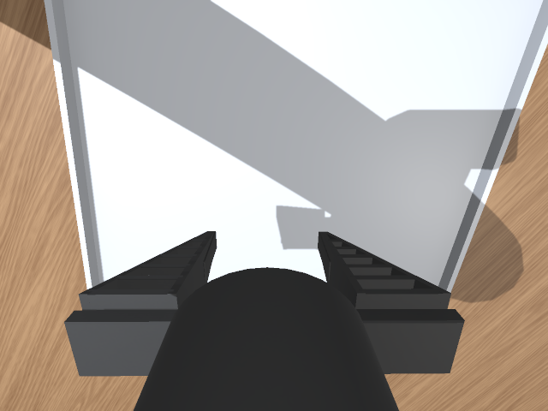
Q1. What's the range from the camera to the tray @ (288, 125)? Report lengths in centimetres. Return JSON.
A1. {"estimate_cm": 21.9}

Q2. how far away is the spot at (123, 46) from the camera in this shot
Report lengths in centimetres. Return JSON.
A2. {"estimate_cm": 19.9}

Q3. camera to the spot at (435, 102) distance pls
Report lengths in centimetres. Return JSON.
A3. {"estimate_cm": 21.4}

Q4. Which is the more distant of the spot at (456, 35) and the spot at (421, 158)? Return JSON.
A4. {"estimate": "spot at (421, 158)"}

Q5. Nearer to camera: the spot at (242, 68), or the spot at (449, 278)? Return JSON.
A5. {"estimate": "spot at (242, 68)"}

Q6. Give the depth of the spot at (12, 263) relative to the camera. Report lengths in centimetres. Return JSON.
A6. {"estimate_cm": 26.3}

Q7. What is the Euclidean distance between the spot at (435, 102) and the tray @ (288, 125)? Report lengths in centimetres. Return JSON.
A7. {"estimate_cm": 10.2}

